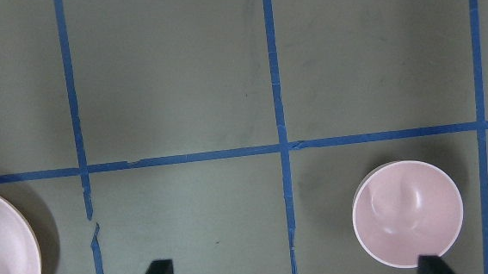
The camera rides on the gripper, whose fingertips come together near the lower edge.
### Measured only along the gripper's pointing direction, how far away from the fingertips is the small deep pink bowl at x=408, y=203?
Looks like 313 millimeters.

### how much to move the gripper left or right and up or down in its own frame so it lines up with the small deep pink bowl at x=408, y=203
Shift 159 millimeters right and 72 millimeters down.

